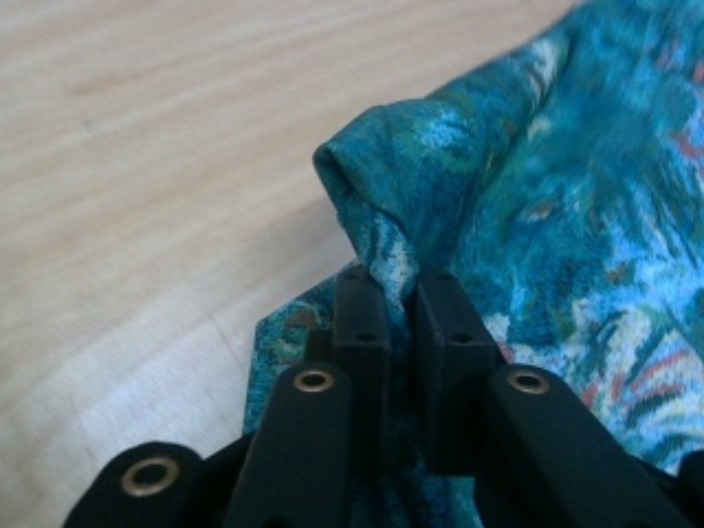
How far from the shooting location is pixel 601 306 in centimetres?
10.0

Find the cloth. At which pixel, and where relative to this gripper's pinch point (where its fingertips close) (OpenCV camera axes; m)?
(647,166), offset (0.078, -0.036, 0.025)

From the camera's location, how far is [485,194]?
127mm

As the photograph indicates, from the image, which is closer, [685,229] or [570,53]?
[685,229]

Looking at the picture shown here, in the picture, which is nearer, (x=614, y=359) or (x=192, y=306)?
(x=614, y=359)

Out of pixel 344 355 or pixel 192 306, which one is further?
pixel 192 306

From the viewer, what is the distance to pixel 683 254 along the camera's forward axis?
0.114m

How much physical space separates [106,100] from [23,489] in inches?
4.83

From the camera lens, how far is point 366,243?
0.099m

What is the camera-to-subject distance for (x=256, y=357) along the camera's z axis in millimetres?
106

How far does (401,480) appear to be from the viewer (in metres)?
0.082

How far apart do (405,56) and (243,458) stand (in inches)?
6.17

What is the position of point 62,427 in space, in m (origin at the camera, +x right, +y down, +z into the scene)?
(-0.066, 0.037, 0.106)

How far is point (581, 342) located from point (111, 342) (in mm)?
108

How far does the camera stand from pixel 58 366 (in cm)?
11.3

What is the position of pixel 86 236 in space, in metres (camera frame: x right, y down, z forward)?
(-0.075, -0.008, 0.133)

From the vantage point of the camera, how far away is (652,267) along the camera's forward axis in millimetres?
110

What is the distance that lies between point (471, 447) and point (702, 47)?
0.187 metres
